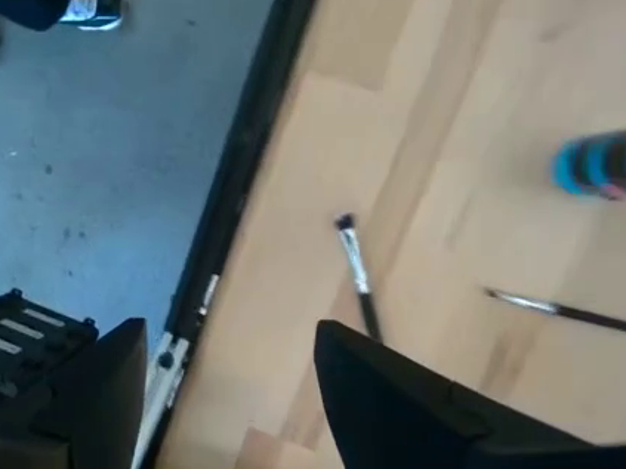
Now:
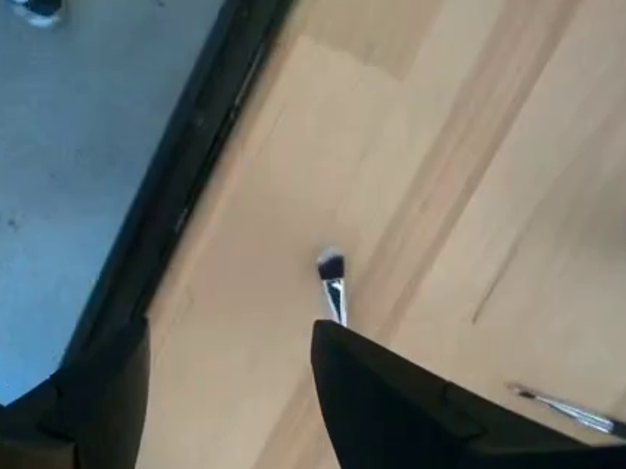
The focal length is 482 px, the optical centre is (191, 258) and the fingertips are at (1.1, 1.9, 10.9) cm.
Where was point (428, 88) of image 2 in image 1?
[398, 94]
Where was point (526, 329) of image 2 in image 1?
[486, 248]
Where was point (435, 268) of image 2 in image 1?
[418, 214]
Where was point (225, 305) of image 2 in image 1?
[274, 257]
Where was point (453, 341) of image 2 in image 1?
[437, 261]
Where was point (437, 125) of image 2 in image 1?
[406, 118]
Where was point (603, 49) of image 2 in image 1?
[513, 53]
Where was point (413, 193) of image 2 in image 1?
[395, 165]
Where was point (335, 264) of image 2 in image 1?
[347, 219]
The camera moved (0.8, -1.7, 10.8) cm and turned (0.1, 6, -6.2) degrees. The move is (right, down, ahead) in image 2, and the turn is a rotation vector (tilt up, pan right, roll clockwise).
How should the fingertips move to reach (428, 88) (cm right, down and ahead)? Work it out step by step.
Same point in image 1: (398, 94)
Lens distortion: small
With the camera's turn undone = (398, 94) rotated by (-0.1, -6, 6.2) degrees = (356, 121)
Shift in x = 356 − 428 = -72 px
Pixels from centre = 356 − 191 = 165 px
Depth = (focal length × move right − pixels from centre × move ahead) / shift = (482 × 0.8 − 165 × 10.8) / (-72) = (385.6 − 1782) / (-72) = -1396.4 / (-72) = 19.4 cm
Right of the camera = (x − centre x) × depth / focal length = (428 − 191) × 19.4 / 482 = 9.5 cm
Down from the camera = (y − centre y) × depth / focal length = (88 − 258) × 19.4 / 482 = -6.8 cm
Offset = (right, down, depth) − fingertips = (9.5, -6.8, 19.4) − (1.1, 1.9, 10.9) = (8.4, -8.7, 8.5) cm
Is that point where the fingertips would close? no
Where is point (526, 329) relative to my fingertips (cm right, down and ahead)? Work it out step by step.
Same point in image 1: (486, 248)
Lens distortion: small
With the camera's turn undone = (486, 248) rotated by (-0.1, -6, 6.2) degrees = (420, 277)
Shift in x = 420 − 526 = -106 px
Pixels from centre = 420 − 191 = 229 px
Depth = (focal length × move right − pixels from centre × move ahead) / shift = (482 × 0.8 − 229 × 10.8) / (-106) = (385.6 − 2473.2) / (-106) = -2087.6 / (-106) = 19.7 cm
Right of the camera ≈ 13.9 cm
Down from the camera ≈ 2.9 cm
Offset = (right, down, depth) − fingertips = (13.9, 2.9, 19.7) − (1.1, 1.9, 10.9) = (12.8, 1.0, 8.8) cm
Is that point where the fingertips would close? no
